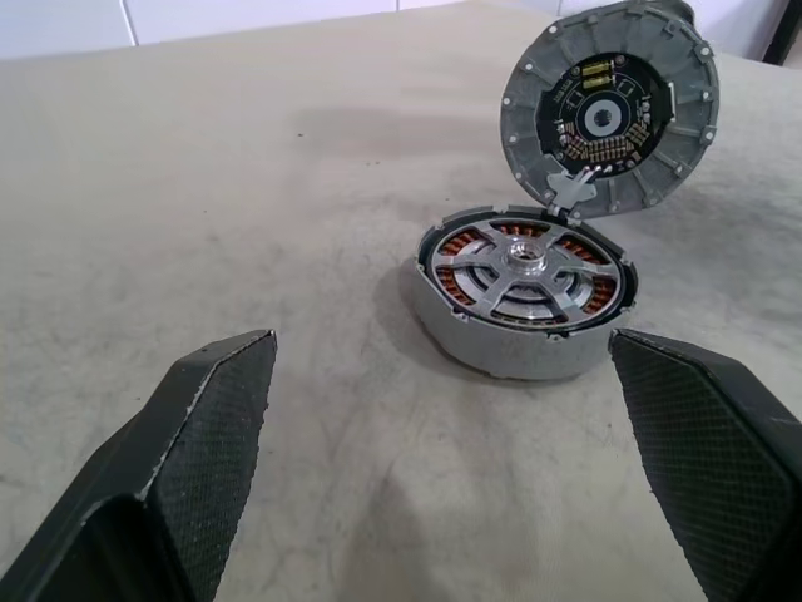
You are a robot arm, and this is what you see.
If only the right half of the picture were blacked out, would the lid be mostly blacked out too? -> yes
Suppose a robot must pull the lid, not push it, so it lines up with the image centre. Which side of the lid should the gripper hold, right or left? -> left
